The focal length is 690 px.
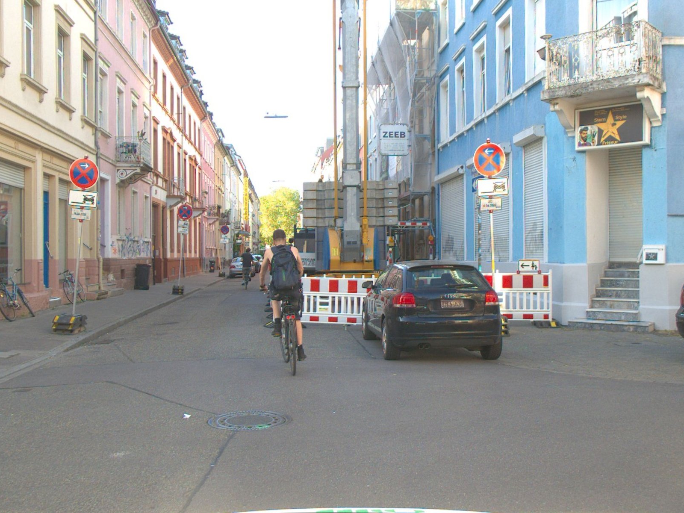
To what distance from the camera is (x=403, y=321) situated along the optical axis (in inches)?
386

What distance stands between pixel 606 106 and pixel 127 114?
65.4ft

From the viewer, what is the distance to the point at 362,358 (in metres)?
10.5

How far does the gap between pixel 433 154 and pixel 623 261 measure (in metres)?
12.0

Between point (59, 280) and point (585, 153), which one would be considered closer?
point (585, 153)

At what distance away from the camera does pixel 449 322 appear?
9740mm

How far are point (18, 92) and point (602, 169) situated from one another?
1324 centimetres

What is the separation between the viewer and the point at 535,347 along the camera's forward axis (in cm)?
1145

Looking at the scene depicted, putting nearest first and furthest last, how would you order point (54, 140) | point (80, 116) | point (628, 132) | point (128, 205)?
point (628, 132)
point (54, 140)
point (80, 116)
point (128, 205)

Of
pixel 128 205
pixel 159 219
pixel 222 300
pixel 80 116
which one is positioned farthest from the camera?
pixel 159 219

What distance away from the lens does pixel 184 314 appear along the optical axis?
735 inches

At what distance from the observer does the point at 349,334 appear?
13.9m

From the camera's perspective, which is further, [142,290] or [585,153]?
[142,290]

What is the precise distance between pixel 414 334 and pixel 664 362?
3458mm

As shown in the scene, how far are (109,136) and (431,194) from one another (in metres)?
12.2

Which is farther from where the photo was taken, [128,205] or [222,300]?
[128,205]

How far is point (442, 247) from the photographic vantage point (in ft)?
82.1

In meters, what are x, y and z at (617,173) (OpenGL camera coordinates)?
(5.81, 1.67, -14.57)

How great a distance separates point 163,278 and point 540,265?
24034 mm

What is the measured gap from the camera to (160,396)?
25.3 feet

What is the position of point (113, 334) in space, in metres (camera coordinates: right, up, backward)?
(-4.83, -1.58, -14.53)

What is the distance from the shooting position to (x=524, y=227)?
1651cm

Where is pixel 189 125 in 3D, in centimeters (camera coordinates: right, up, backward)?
(-1041, 852, -4696)
